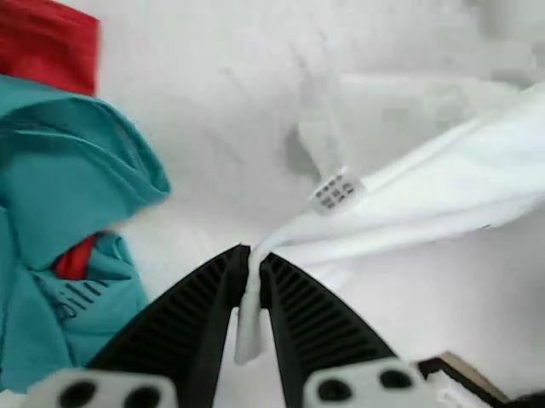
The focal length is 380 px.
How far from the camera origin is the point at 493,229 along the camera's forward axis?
224 millimetres

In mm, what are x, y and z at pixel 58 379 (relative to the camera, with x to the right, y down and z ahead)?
(-40, 33, 72)

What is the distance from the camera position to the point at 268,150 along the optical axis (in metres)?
0.223

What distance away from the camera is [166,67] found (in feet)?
0.712

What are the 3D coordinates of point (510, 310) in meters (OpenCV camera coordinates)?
(0.146, 0.066, 0.236)

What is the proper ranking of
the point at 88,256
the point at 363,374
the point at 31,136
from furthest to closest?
1. the point at 88,256
2. the point at 31,136
3. the point at 363,374

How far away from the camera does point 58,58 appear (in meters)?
0.207

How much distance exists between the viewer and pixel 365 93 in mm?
209

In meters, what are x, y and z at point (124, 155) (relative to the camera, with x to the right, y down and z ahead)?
(-0.084, -0.028, 0.219)

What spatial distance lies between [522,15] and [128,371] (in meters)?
0.236

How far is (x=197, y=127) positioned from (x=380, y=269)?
0.139m

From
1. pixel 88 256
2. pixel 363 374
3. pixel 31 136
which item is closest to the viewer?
pixel 363 374

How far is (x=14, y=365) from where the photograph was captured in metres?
0.220

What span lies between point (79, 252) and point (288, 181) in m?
0.130

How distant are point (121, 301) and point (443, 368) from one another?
0.208 meters

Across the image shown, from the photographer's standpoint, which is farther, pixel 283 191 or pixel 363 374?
pixel 283 191

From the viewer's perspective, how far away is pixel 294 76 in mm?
213

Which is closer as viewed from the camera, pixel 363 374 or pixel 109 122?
pixel 363 374

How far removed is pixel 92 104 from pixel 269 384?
207 mm

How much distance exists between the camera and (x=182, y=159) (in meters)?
0.229

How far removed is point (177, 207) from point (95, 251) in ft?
0.186

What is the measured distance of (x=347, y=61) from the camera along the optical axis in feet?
0.684

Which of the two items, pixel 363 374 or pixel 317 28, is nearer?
pixel 363 374
